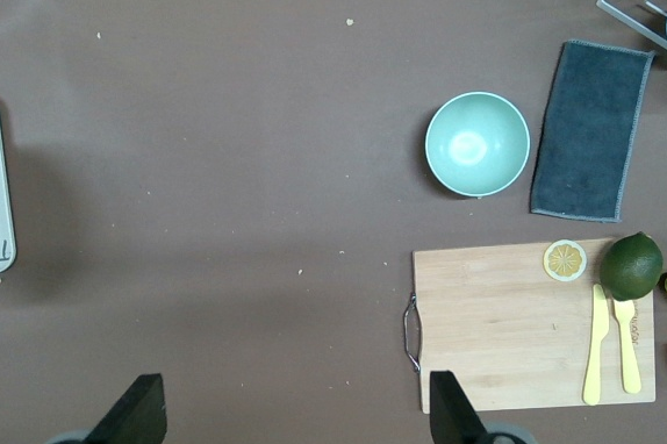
### How much jaw opening does the lemon slice seen at (564, 260) require?
[1] 6 centimetres
[2] 13 centimetres
[3] 19 centimetres
[4] 9 centimetres
1

### Tell me the distance from the viewpoint to the cutting board seen at (507, 327).
[1] 40 centimetres
[2] 63 centimetres
2

### How far does the lemon slice seen at (564, 260) lie from the point of view of this shot?
[1] 62 centimetres
[2] 41 centimetres
1

